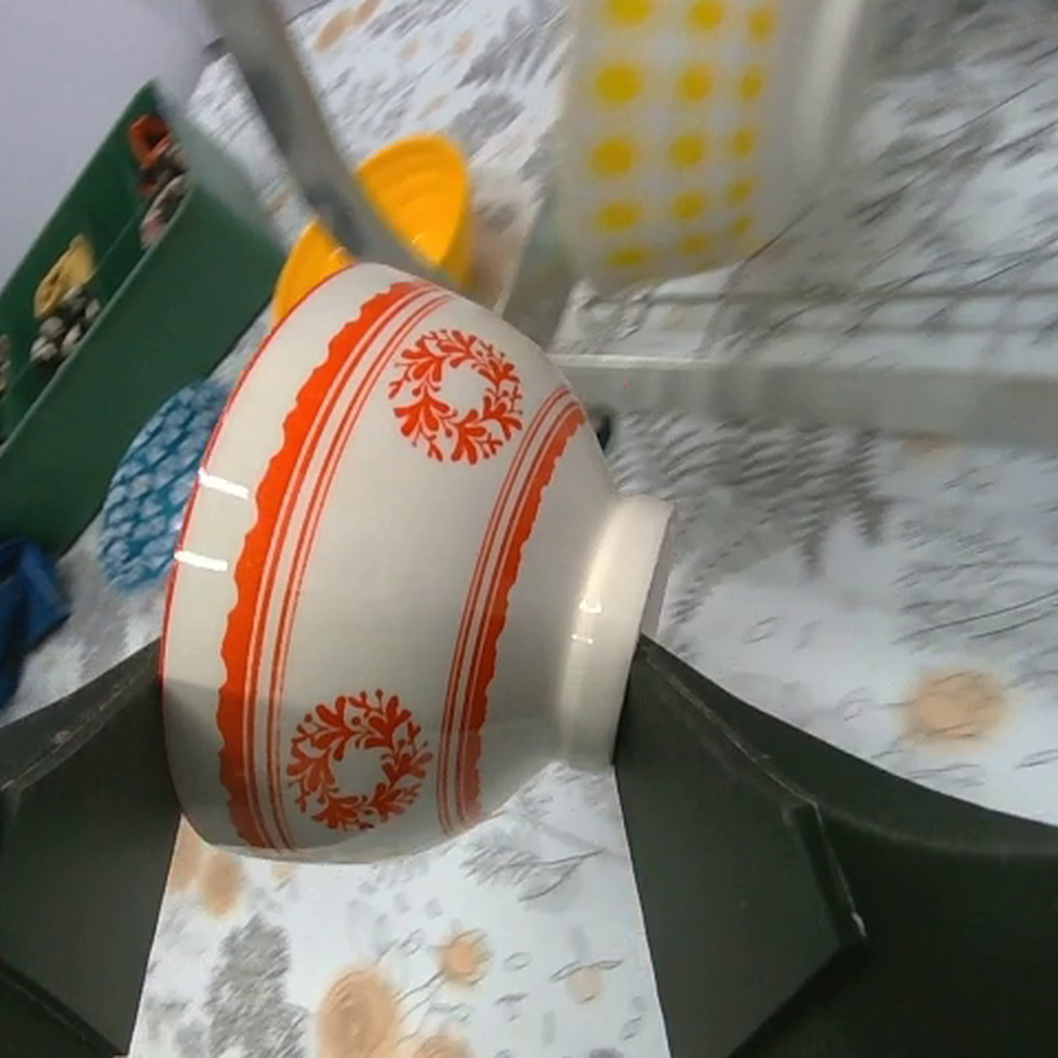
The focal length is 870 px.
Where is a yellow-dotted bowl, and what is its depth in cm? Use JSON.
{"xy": [708, 109], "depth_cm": 19.9}
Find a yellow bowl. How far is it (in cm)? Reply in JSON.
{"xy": [415, 177], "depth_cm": 42.9}
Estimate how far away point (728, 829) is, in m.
0.093
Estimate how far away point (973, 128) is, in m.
0.276
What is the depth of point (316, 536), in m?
0.114
